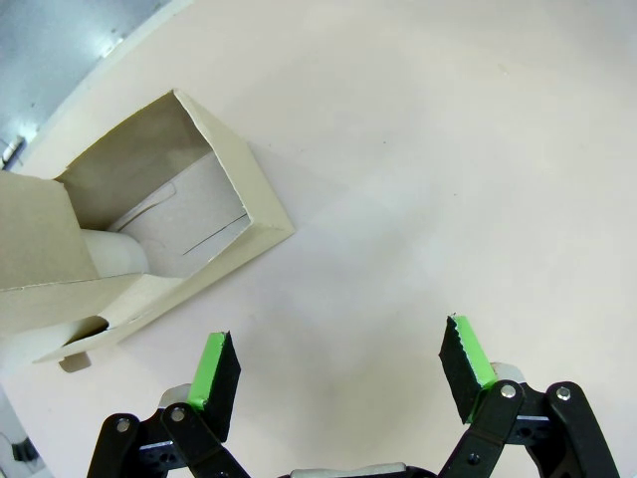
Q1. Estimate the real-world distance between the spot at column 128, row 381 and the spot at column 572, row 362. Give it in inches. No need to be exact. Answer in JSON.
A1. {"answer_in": 14}

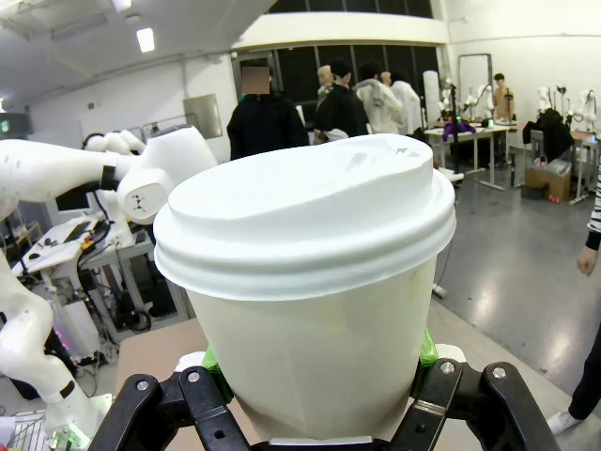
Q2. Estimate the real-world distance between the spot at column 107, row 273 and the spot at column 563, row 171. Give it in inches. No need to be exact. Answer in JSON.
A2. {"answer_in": 200}

